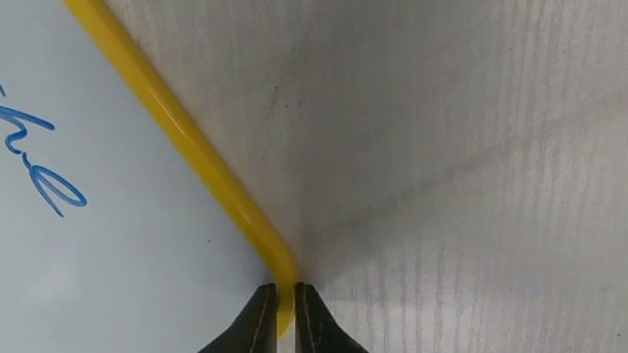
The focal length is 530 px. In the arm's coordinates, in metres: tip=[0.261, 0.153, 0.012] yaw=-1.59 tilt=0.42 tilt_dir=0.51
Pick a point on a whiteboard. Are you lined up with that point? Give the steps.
Whiteboard: pixel (43, 244)
Going straight down, the gripper lands at: (285, 296)
Error right in the image ~ -0.079 m
Error up in the image ~ 0.005 m
Image right, in the arm's axes = (cos(yaw), sin(yaw)) = (cos(-1.59), sin(-1.59)) = (-0.019, -1.000)
Image up, in the arm's axes = (-sin(yaw), cos(yaw)) = (1.000, -0.019)
Move = error right * image right + error up * image up = -0.079 * (-0.019, -1.000) + 0.005 * (1.000, -0.019) = (0.007, 0.079) m
Target = tip + move = (0.261, 0.153) + (0.007, 0.079) = (0.268, 0.232) m
Distance to move = sqrt(0.007**2 + 0.079**2) = 0.079 m
Lined up (within 0.02 m)? 0.079 >= 0.02, so no
